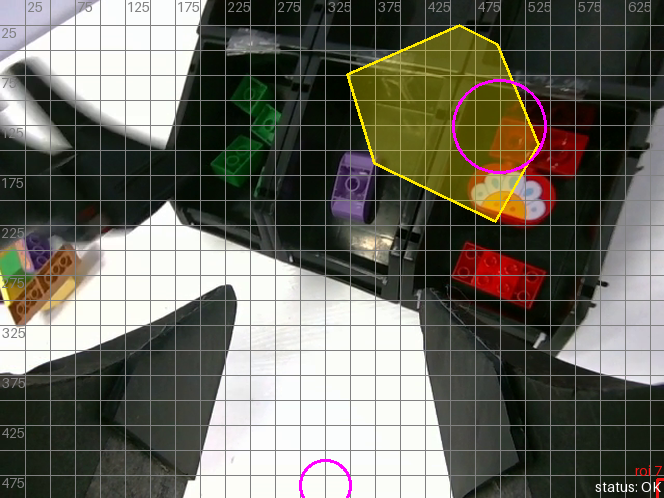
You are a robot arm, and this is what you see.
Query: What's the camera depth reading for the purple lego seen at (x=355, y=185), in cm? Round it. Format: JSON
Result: {"result_cm": 37}
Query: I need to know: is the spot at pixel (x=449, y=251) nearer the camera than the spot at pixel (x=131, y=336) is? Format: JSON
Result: {"result": false}
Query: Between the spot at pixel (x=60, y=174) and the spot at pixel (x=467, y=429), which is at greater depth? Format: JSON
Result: {"result": "spot at pixel (x=60, y=174)"}
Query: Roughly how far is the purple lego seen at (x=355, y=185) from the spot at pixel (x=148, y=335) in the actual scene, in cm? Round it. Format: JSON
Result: {"result_cm": 29}
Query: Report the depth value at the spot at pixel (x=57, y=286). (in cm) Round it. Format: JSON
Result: {"result_cm": 48}
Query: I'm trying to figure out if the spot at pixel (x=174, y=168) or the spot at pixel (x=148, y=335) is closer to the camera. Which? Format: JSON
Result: {"result": "spot at pixel (x=148, y=335)"}
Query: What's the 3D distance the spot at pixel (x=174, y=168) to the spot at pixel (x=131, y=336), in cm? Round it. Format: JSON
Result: {"result_cm": 20}
